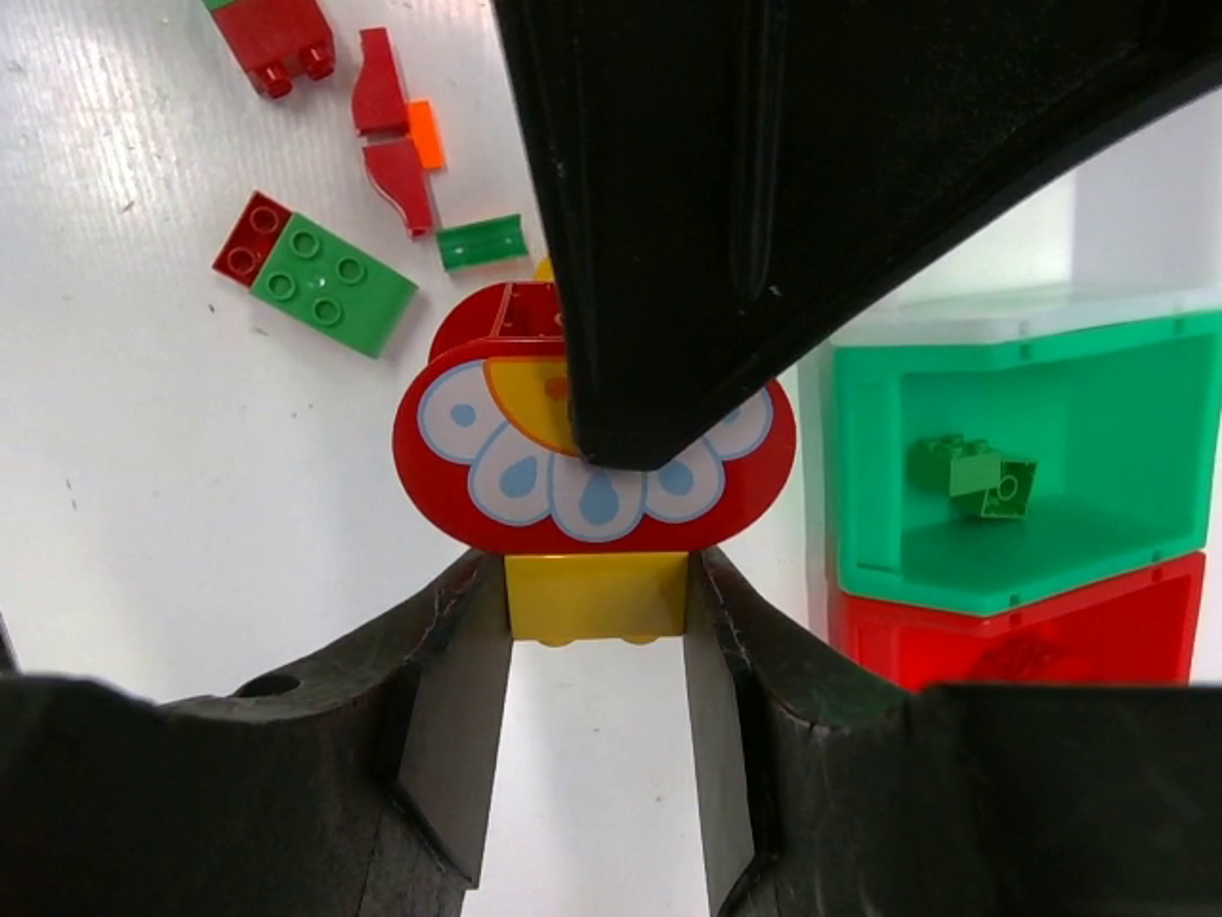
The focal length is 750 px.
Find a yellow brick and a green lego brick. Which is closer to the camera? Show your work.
Yellow brick: pixel (566, 597), depth ≈ 13.5 cm
Green lego brick: pixel (316, 277), depth ≈ 25.4 cm
Depths: 13.5 < 25.4
Closer to the camera: yellow brick
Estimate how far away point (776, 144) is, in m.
0.07
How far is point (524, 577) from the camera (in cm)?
13.3
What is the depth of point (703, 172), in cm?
7.9
